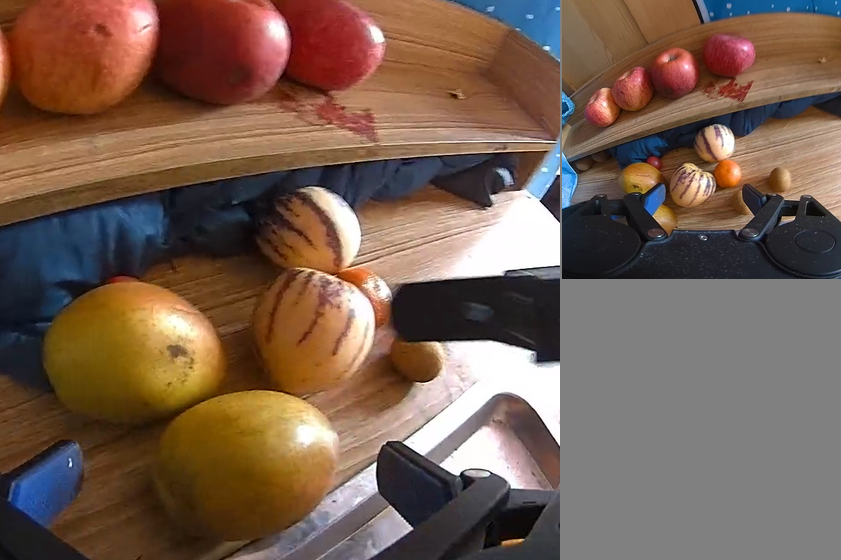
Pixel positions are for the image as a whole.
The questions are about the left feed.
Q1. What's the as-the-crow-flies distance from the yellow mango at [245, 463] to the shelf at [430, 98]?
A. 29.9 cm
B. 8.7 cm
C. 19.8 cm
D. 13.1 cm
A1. A

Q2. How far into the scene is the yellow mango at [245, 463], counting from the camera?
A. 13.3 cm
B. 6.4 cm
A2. A

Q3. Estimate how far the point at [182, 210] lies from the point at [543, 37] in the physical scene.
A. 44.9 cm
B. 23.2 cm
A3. A

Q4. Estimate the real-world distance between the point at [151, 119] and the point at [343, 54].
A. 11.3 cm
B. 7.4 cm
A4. A

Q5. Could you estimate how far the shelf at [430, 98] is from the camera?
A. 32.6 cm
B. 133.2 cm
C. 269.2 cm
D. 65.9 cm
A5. A

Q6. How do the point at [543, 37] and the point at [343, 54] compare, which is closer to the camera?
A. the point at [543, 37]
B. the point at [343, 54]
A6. B

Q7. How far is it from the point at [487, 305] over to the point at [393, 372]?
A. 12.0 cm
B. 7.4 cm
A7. A

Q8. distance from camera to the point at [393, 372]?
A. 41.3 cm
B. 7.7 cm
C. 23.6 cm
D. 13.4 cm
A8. C

